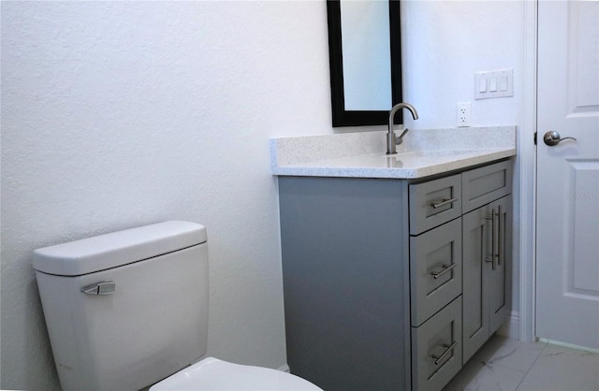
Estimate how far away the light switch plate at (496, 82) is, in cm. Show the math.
Edge pixels: (474, 84), (513, 84)
True size ≈ 16.8 cm
Size in pixels = 513 - 474 = 39 px
Focal length ≈ 520 px
Depth = focal length × true size / size in pixels = 520 × 16.8 / 39 = 224.0 cm
